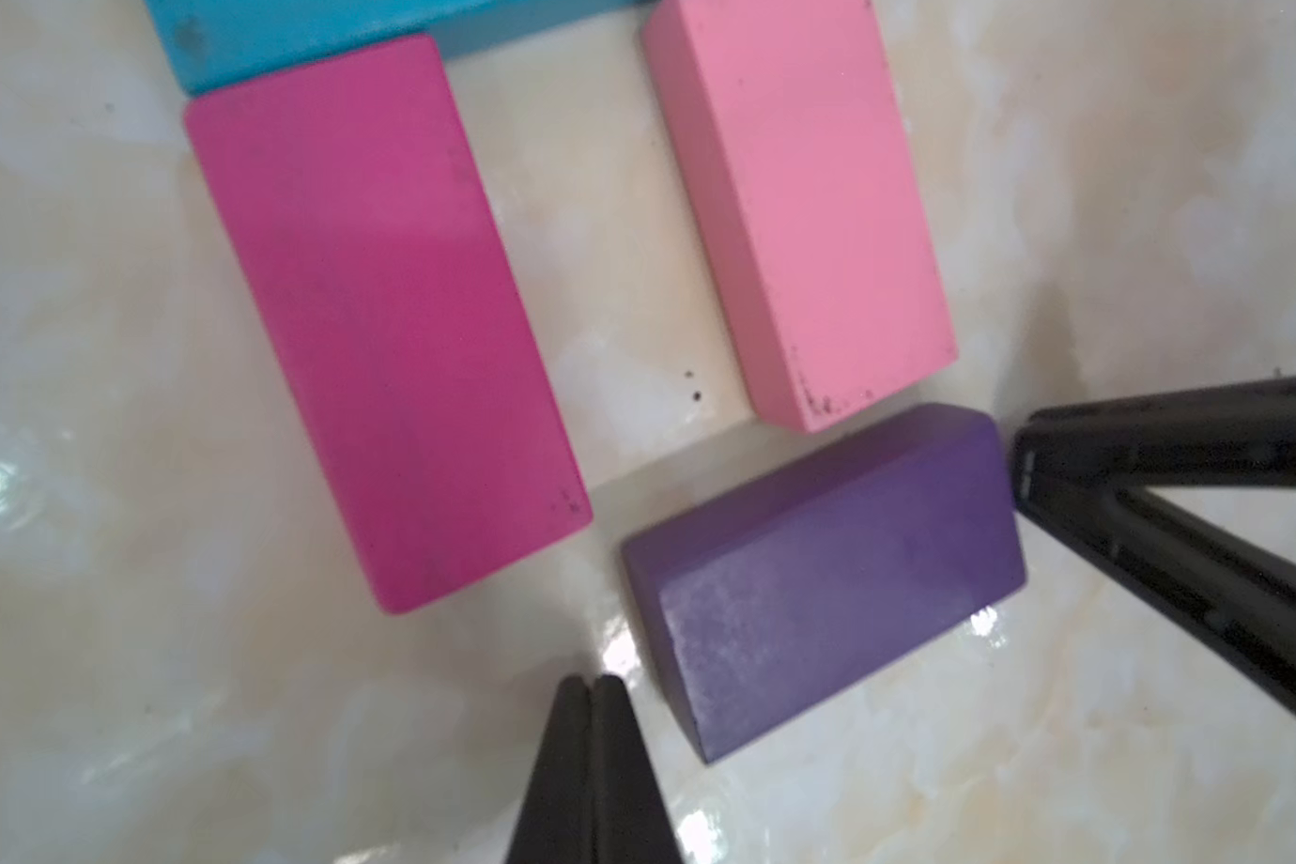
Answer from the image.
The pink block at <331, 146> — how wide is it in reality? A rough figure will do. Spell it out.
=> Three centimetres
